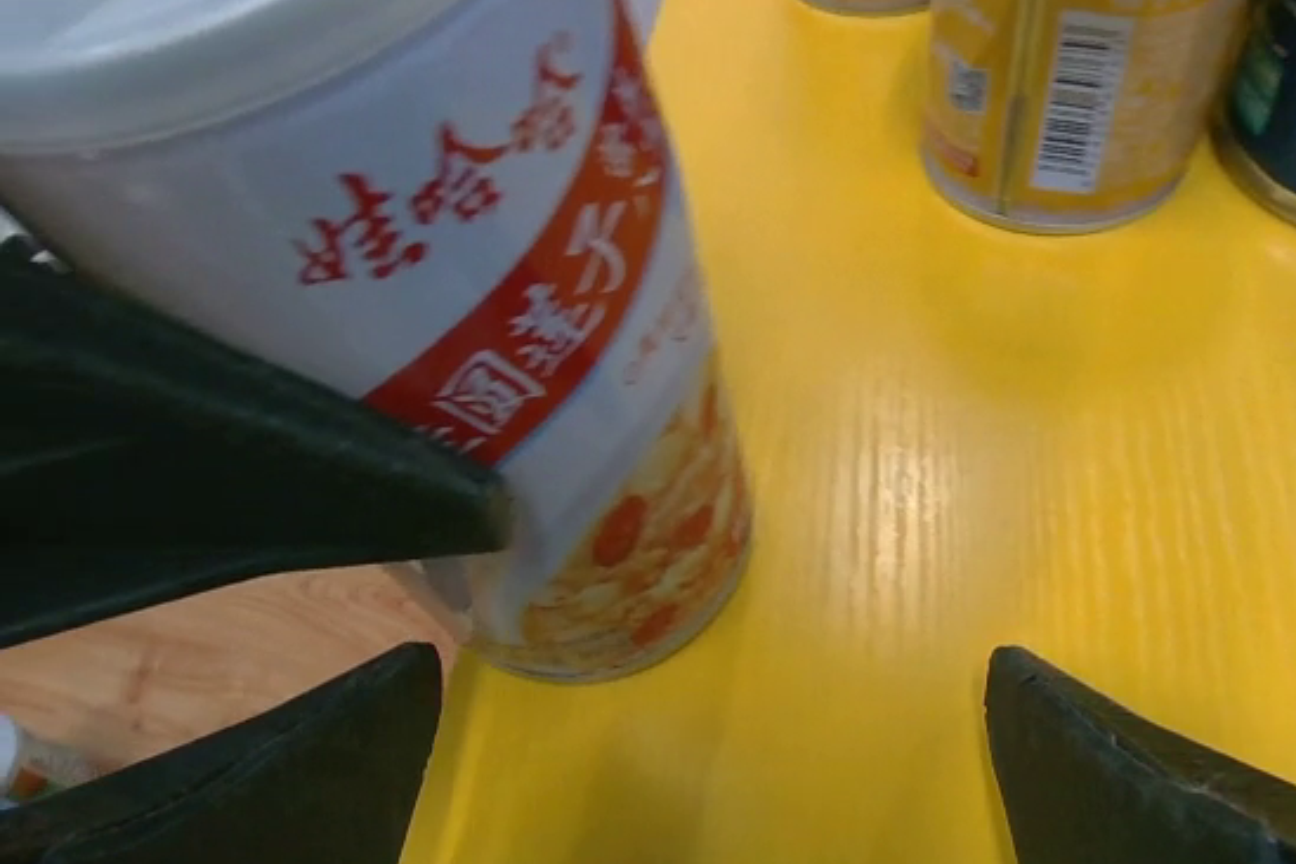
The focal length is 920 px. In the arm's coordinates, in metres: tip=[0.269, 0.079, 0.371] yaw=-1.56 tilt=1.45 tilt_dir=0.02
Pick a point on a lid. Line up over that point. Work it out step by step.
Lid: pixel (102, 64)
Spot straight below the gripper: (719, 702)
Gap right in the image ≈ -0.027 m
Gap up in the image ≈ -0.004 m
Image right, in the arm's axes = (cos(yaw), sin(yaw)) = (cos(-1.56), sin(-1.56)) = (0.011, -1.000)
Image up, in the arm's axes = (-sin(yaw), cos(yaw)) = (1.000, 0.011)
Move = gap right · image right + gap up · image up = -0.027 · (0.011, -1.000) + (-0.004) · (1.000, 0.011) = (-0.004, 0.027) m
Target = tip + move = (0.269, 0.079) + (-0.004, 0.027) = (0.265, 0.106) m
Distance to move = √((-0.004)² + 0.027²) = 0.027 m
Lined up before moving (within 0.02 m)? 0.027 ≥ 0.02, so no
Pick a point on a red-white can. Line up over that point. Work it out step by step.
Red-white can: pixel (407, 190)
Spot straight below the gripper: (719, 702)
Gap right in the image ≈ -0.012 m
Gap up in the image ≈ 0.000 m
Image right, in the arm's axes = (cos(yaw), sin(yaw)) = (cos(-1.56), sin(-1.56)) = (0.011, -1.000)
Image up, in the arm's axes = (-sin(yaw), cos(yaw)) = (1.000, 0.011)
Move = gap right · image right + gap up · image up = -0.012 · (0.011, -1.000) + 0.000 · (1.000, 0.011) = (0.000, 0.012) m
Target = tip + move = (0.269, 0.079) + (0.000, 0.012) = (0.269, 0.091) m
Distance to move = √(0.000² + 0.012²) = 0.012 m
Lined up before moving (within 0.02 m)? 0.012 < 0.02, so yes
